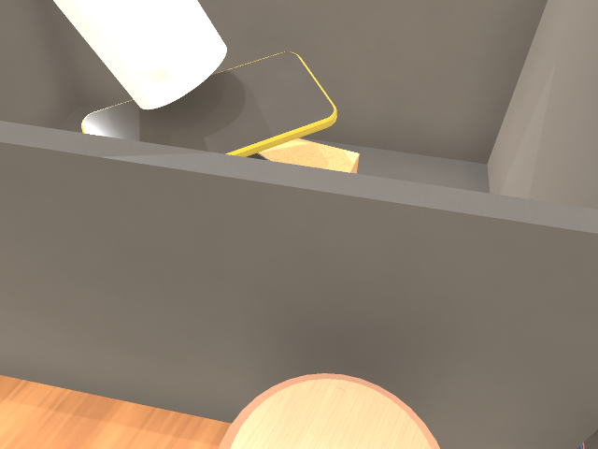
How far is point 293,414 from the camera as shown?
14.9cm

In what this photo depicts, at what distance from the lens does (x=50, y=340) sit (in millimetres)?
244

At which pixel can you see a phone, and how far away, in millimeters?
[229,110], 332 millimeters

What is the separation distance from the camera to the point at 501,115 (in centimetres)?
39.2

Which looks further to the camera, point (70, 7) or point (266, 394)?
point (70, 7)

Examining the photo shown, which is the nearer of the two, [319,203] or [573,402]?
[319,203]

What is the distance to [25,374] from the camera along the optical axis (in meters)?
0.278

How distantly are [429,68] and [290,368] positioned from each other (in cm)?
25.6

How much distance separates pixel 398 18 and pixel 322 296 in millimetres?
250

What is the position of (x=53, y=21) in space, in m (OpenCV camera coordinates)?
(-0.194, -0.161, 0.410)

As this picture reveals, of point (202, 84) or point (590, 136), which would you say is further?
point (202, 84)

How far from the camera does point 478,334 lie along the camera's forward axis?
17.7cm

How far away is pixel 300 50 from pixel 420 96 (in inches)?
3.82

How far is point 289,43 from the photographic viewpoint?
1.262ft

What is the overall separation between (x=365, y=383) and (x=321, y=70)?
289 millimetres

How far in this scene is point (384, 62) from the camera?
0.380m

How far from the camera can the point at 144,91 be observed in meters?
0.304

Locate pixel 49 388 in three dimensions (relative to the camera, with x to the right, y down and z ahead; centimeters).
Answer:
(-13.5, 8.9, 28.1)
